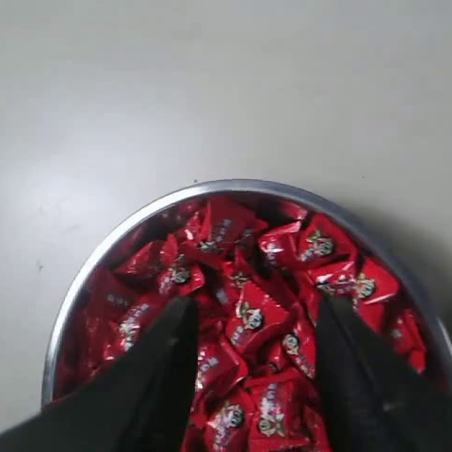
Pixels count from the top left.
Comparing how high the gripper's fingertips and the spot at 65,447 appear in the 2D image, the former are higher.
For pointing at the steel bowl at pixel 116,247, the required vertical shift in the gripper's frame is down.
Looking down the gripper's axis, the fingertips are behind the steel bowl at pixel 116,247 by 15.7cm.
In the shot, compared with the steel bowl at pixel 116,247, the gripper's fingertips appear lower.
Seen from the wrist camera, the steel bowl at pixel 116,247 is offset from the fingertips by 8.6cm to the left.
